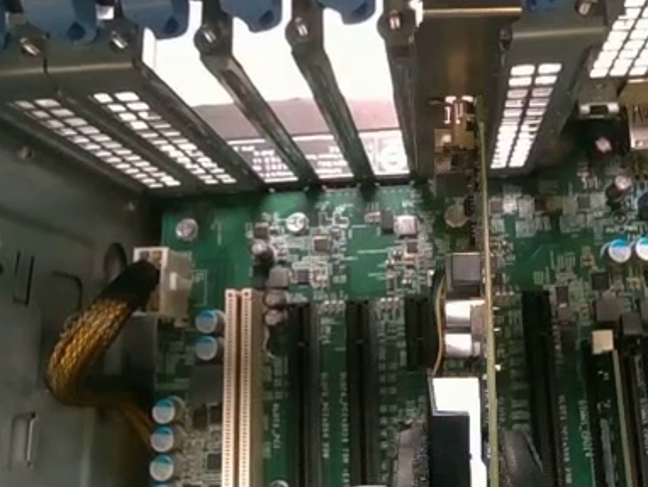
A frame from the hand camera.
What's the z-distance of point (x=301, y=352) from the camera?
around 0.240 metres
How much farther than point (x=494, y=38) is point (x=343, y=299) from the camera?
around 0.101 metres
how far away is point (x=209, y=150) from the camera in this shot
around 0.210 metres
